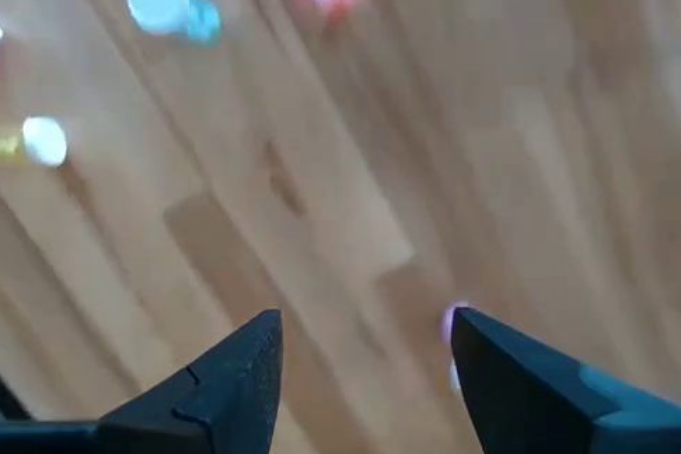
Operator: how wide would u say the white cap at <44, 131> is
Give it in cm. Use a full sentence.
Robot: The white cap at <44, 131> is roughly 2.5 centimetres across.
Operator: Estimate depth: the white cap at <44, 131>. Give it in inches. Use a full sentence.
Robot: The distance between the lens and the white cap at <44, 131> is 10.9 inches.
